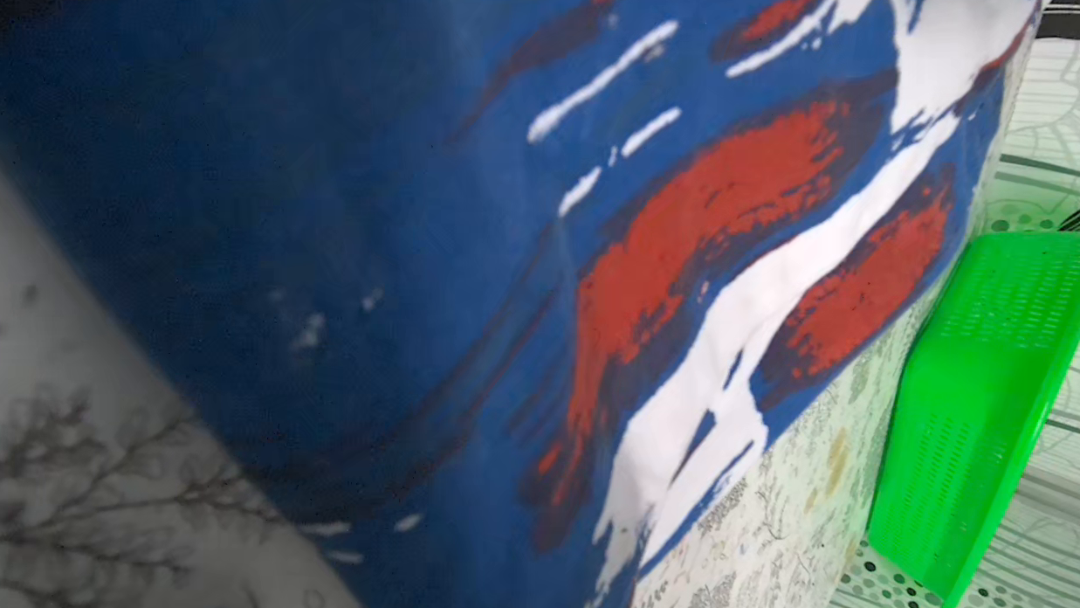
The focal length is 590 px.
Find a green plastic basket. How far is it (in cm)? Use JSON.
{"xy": [989, 356], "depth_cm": 46.5}
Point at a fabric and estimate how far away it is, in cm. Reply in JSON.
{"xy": [495, 146], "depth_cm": 8.0}
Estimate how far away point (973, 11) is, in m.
0.166
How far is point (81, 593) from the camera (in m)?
0.075
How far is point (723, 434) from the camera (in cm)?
16.5
